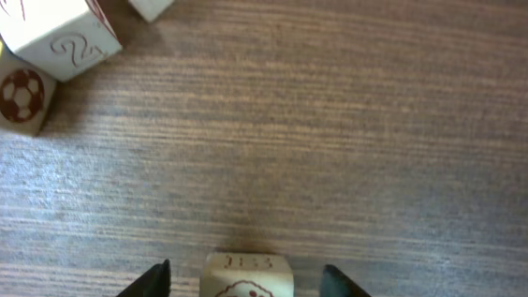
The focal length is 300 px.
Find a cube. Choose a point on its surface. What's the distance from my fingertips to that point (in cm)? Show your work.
Where the fingertips would meet: at (244, 279), depth ≈ 9.5 cm
Cube: at (246, 281), depth ≈ 9.9 cm
Forward = object depth − fingertip depth = 9.9 − 9.5 = 0.4 cm
Right of the fingertips ≈ 0.1 cm
Down from the fingertips ≈ 0.2 cm
Straight-line distance = √(forward² + right² + down²) = √(0.4² + 0.1² + 0.2²) = 0.5 cm
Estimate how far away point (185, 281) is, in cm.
12.9
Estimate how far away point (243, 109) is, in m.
0.14
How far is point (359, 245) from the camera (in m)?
0.13
